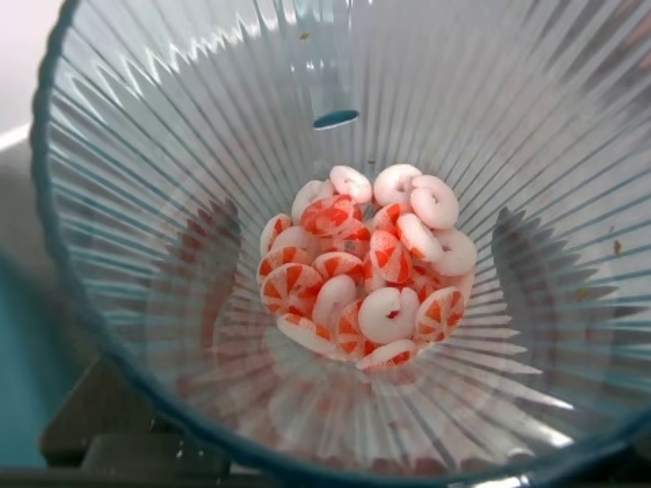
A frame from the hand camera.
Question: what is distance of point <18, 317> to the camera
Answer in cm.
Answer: 17 centimetres

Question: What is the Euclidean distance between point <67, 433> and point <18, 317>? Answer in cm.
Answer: 13 centimetres

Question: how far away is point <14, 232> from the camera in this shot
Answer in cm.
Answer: 25 centimetres

